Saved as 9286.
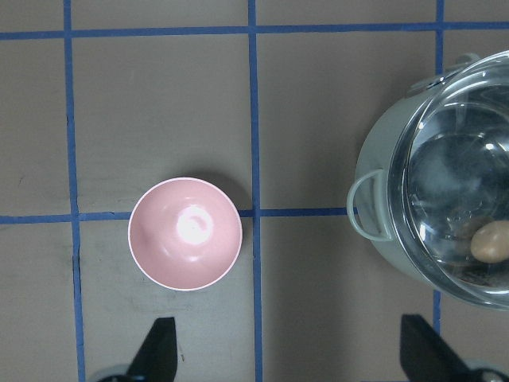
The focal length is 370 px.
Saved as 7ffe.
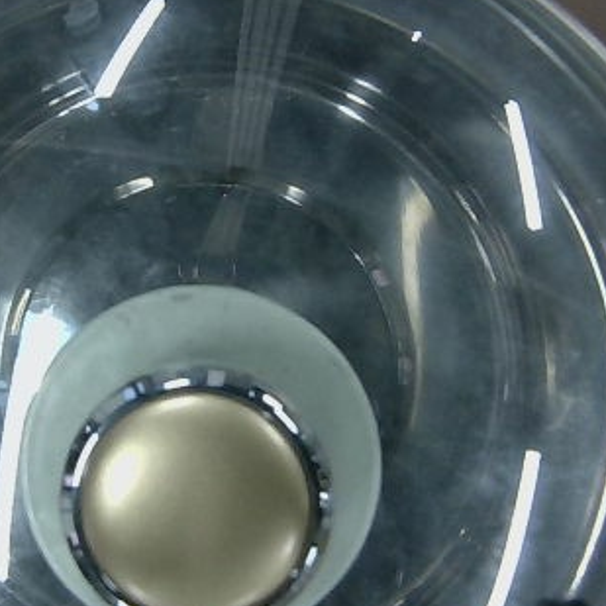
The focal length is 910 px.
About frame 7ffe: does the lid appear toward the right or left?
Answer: Left.
